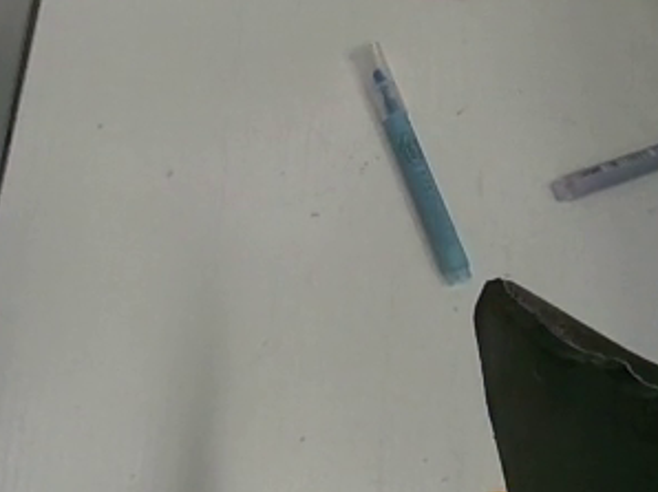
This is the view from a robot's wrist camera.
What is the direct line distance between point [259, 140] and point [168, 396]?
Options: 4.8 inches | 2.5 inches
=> 4.8 inches
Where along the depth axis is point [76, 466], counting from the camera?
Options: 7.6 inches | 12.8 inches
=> 12.8 inches
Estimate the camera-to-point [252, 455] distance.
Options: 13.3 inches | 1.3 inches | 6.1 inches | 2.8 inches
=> 13.3 inches
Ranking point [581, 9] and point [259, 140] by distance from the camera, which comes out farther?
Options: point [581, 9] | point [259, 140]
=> point [581, 9]
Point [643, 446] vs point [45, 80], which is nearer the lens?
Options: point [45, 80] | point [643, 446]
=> point [643, 446]
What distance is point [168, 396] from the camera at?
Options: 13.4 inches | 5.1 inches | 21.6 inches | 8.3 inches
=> 13.4 inches
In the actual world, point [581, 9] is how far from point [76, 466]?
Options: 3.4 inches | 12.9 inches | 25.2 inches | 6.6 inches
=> 12.9 inches
